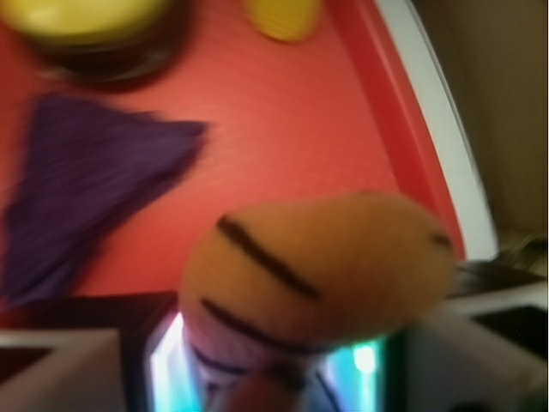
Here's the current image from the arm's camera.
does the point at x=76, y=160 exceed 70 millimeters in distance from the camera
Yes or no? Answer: yes
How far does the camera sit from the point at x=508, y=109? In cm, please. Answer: ~15.0 centimeters
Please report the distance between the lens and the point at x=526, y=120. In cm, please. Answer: ~14.3 centimeters
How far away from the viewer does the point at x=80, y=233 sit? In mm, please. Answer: ~117 millimeters
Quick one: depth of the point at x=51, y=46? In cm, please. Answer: ~10.3 centimeters
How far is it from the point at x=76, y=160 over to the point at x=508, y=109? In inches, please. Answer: ~8.9 inches
